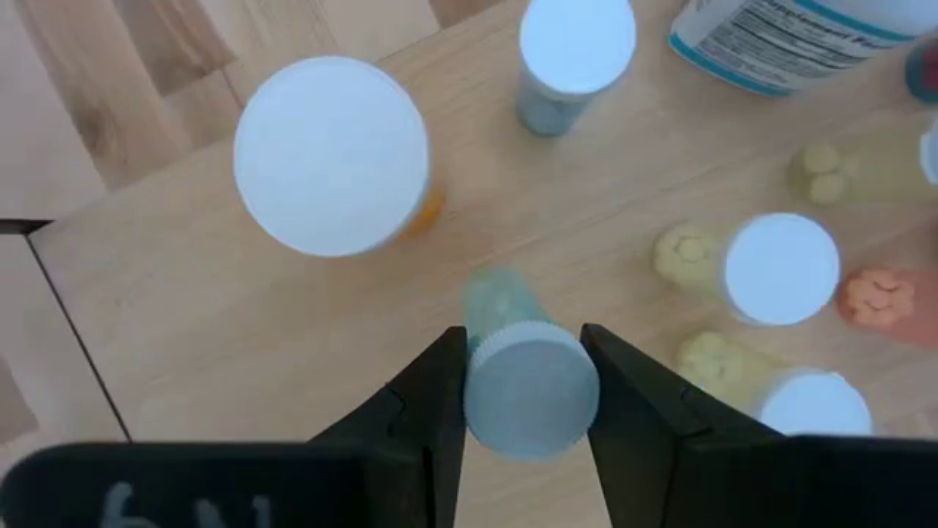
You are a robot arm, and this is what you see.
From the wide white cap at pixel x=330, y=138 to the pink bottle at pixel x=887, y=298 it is 7 inches.
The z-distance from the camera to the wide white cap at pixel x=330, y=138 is 4 inches.
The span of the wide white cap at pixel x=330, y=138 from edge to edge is 2 inches.
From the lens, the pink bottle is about 6 inches away.
